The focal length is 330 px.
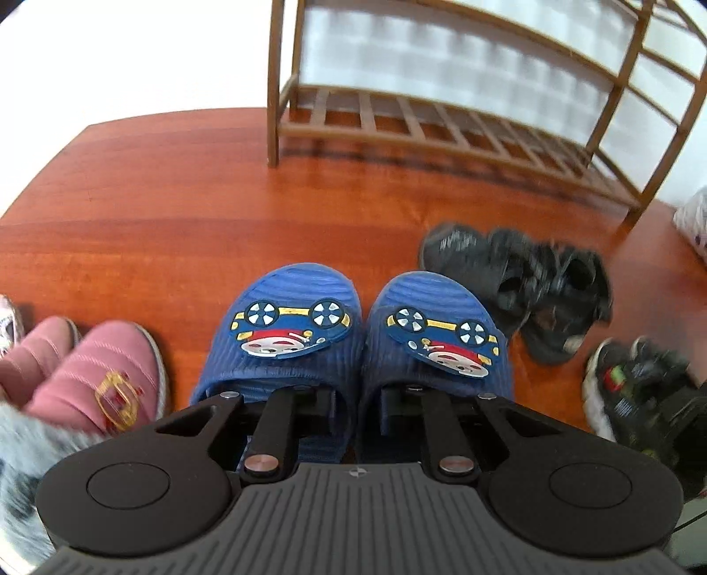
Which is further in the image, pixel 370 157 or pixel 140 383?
pixel 370 157

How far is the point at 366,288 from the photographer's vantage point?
0.301 metres

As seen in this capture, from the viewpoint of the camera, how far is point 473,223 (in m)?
0.394

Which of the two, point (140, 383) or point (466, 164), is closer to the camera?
point (140, 383)

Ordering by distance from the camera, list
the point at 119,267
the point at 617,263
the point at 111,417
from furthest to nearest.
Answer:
the point at 617,263 → the point at 119,267 → the point at 111,417

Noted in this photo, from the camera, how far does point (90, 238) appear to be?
0.952 feet

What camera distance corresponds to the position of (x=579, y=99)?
516mm

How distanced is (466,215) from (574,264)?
183 mm

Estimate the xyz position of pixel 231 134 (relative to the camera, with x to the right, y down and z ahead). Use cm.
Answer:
(-20.8, -25.3, 46.5)

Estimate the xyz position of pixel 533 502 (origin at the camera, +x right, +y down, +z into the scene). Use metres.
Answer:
(0.032, 0.039, 0.046)

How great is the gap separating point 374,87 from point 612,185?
50.5 centimetres

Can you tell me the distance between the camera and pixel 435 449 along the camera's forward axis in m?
0.066

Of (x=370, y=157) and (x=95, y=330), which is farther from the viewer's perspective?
(x=370, y=157)

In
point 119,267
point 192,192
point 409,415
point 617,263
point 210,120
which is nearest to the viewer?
point 409,415

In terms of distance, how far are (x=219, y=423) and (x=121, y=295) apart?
0.859ft

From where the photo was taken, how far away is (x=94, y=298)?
24.5cm

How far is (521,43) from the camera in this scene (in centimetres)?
44.1

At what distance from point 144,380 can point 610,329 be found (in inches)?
18.34

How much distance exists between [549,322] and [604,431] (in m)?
0.118

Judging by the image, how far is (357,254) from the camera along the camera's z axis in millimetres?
327

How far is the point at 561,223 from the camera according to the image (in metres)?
0.440

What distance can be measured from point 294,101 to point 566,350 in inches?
22.56

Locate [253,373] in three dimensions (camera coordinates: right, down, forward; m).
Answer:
(-0.035, 0.027, 0.102)
